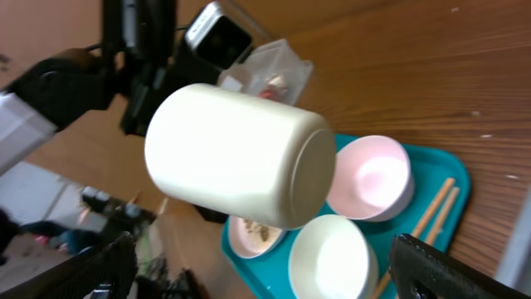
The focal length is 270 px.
1. The white bowl at pixel column 333, row 257, relative to the gripper: left side or right side?
right
2. depth from camera for the white bowl at pixel column 333, row 257
In cm, please. Just the number.
37.1
